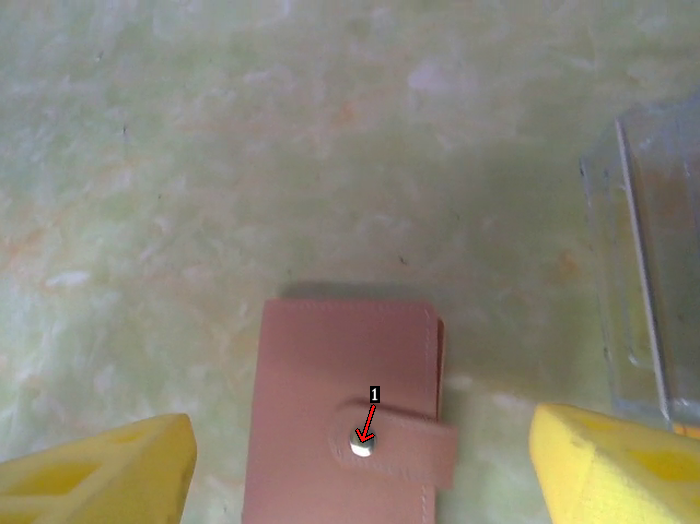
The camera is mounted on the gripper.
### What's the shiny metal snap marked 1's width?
1.0 cm

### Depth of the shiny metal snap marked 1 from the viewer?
15.6 cm

